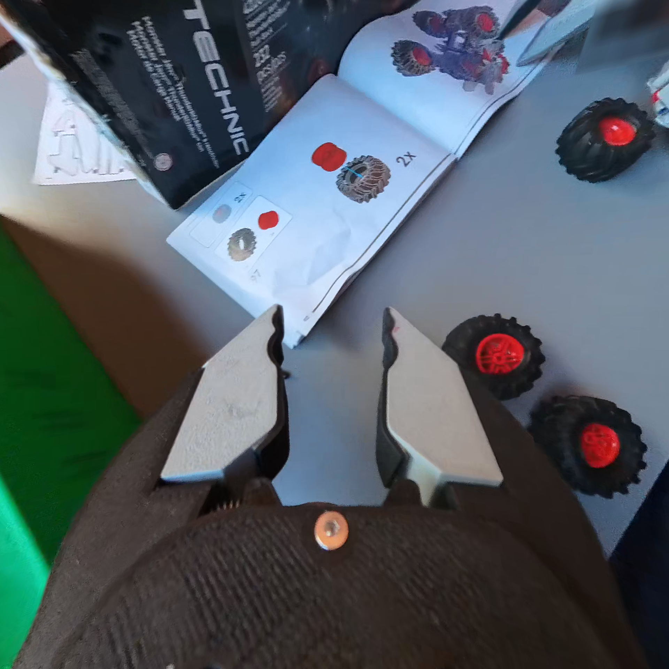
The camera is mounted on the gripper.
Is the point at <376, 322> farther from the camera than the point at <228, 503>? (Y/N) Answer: Y.
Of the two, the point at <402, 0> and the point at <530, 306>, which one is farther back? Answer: The point at <402, 0>.
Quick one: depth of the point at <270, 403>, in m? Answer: 0.079 metres.
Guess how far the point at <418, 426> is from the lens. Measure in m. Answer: 0.073 metres.
